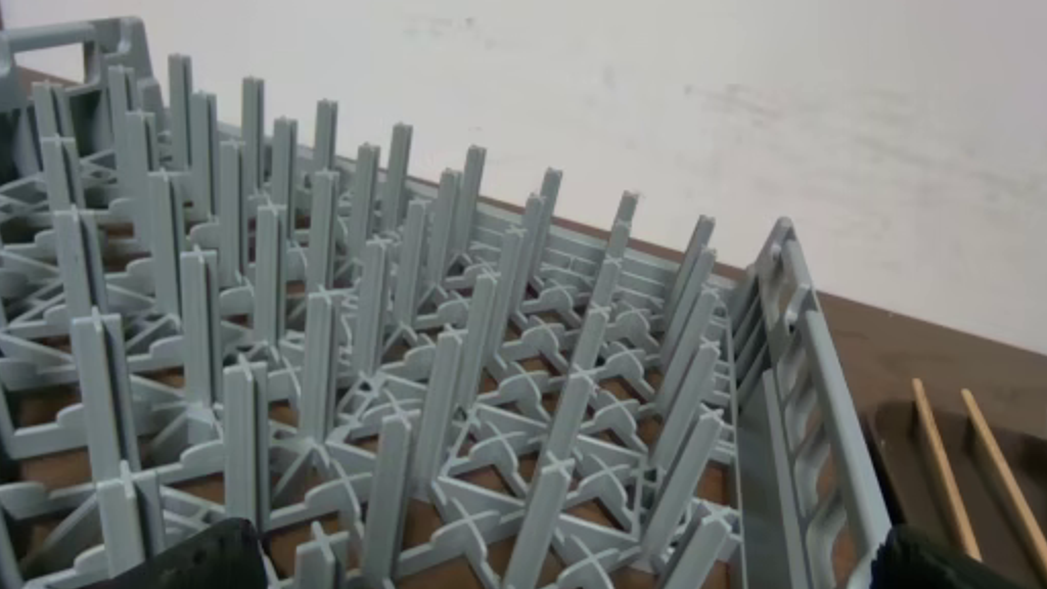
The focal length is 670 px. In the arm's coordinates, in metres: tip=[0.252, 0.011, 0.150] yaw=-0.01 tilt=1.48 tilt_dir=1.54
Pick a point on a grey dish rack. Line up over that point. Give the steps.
Grey dish rack: pixel (50, 195)
Going straight down, the gripper lands: below the picture
Error right in the picture ~ -0.282 m
Error up in the picture ~ 0.301 m
Picture right, in the arm's axes = (cos(yaw), sin(yaw)) = (cos(-0.01), sin(-0.01)) = (1.000, -0.010)
Picture up, in the arm's axes = (-sin(yaw), cos(yaw)) = (0.010, 1.000)
Move = error right * picture right + error up * picture up = -0.282 * (1.000, -0.010) + 0.301 * (0.010, 1.000) = (-0.279, 0.304) m
Target = tip + move = (0.252, 0.011) + (-0.279, 0.304) = (-0.027, 0.315) m
Distance to move = sqrt((-0.279)**2 + 0.304**2) = 0.413 m
Lined up to begin with (within 0.02 m)? 0.413 >= 0.02, so no
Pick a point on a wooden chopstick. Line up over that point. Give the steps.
Wooden chopstick: pixel (1041, 553)
Going straight down, the gripper lands: below the picture
Error right in the picture ~ 0.310 m
Error up in the picture ~ 0.184 m
Picture right, in the arm's axes = (cos(yaw), sin(yaw)) = (cos(-0.01), sin(-0.01)) = (1.000, -0.010)
Picture up, in the arm's axes = (-sin(yaw), cos(yaw)) = (0.010, 1.000)
Move = error right * picture right + error up * picture up = 0.310 * (1.000, -0.010) + 0.184 * (0.010, 1.000) = (0.312, 0.181) m
Target = tip + move = (0.252, 0.011) + (0.312, 0.181) = (0.564, 0.192) m
Distance to move = sqrt(0.312**2 + 0.181**2) = 0.361 m
Lined up to begin with (within 0.02 m)? 0.361 >= 0.02, so no
